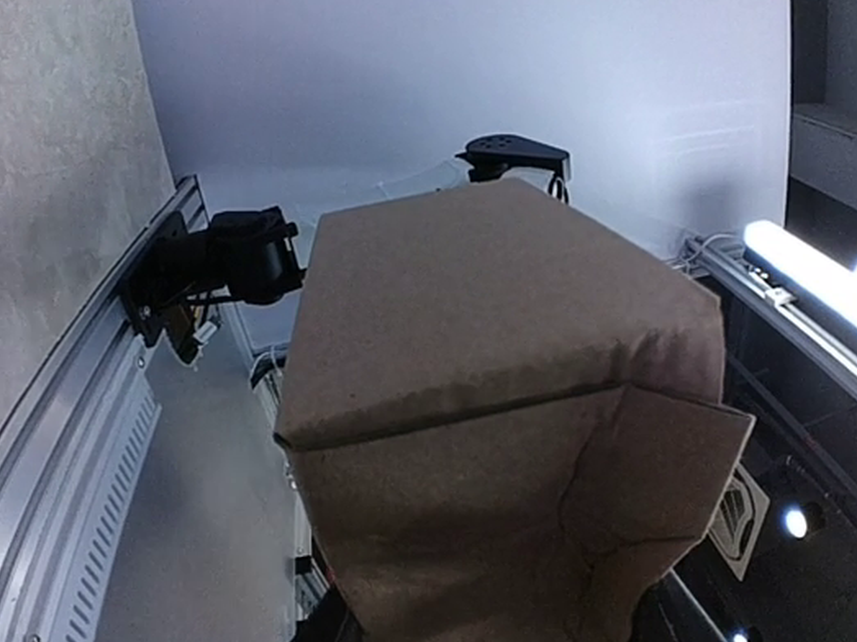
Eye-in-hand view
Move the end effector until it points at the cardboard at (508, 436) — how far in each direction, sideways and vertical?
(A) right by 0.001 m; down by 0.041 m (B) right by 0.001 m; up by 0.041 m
(B)
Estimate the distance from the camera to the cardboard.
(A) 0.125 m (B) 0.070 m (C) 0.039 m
(B)
